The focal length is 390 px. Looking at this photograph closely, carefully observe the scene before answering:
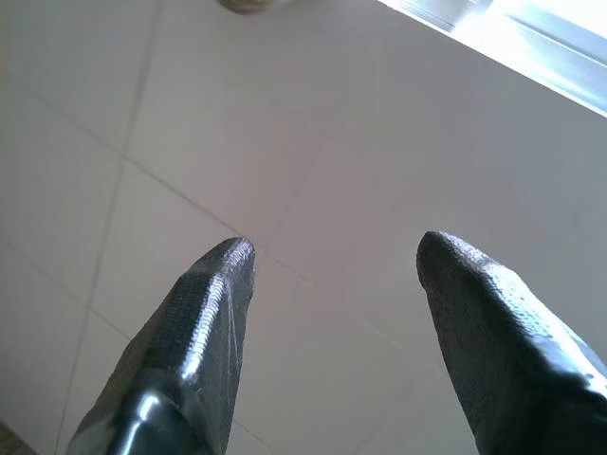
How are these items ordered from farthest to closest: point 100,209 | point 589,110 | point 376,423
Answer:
point 100,209 → point 376,423 → point 589,110

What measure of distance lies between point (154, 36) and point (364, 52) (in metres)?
0.21

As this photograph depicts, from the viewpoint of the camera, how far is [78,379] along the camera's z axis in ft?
2.03

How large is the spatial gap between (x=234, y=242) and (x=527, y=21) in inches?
11.97

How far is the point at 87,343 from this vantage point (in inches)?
22.43

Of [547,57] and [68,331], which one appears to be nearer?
[547,57]

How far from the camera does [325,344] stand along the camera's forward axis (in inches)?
15.62

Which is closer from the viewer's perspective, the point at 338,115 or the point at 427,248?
the point at 427,248

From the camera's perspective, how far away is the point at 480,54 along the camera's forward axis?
0.28m

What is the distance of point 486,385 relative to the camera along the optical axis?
2.64 inches

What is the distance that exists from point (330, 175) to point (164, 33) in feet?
0.69

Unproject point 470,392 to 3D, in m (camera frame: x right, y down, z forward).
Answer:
(0.032, 0.033, 0.073)

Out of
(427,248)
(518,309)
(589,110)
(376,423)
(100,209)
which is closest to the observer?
(518,309)

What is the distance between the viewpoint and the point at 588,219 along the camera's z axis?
0.904 ft

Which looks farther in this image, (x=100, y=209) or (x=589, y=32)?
(x=100, y=209)

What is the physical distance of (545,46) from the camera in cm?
28.2

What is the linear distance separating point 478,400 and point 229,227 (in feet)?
1.15

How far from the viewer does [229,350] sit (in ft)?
0.24

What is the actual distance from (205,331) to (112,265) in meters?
0.49

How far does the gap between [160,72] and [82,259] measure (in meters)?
0.29

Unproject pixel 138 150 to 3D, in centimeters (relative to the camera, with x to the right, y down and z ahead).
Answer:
(-18.2, -8.0, 42.3)

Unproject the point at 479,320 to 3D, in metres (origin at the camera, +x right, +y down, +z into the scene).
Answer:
(0.031, 0.018, 0.069)

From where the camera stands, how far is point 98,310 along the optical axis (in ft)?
1.75
